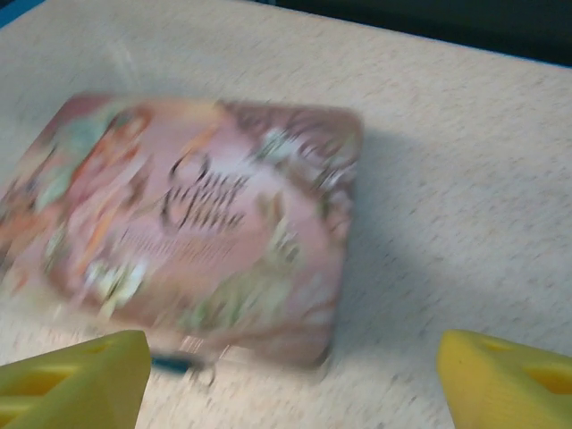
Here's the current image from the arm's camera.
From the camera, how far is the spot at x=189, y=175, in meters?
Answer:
Around 0.233 meters.
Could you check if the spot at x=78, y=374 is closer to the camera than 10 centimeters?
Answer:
Yes
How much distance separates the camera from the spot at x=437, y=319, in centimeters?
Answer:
Roughly 25.1 centimeters.
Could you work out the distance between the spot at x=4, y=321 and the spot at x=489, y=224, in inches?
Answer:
About 15.9 inches, straight-line.
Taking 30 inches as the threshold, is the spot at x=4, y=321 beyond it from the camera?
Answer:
No
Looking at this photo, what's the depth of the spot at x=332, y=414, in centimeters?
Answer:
It's roughly 22.5 centimeters from the lens.
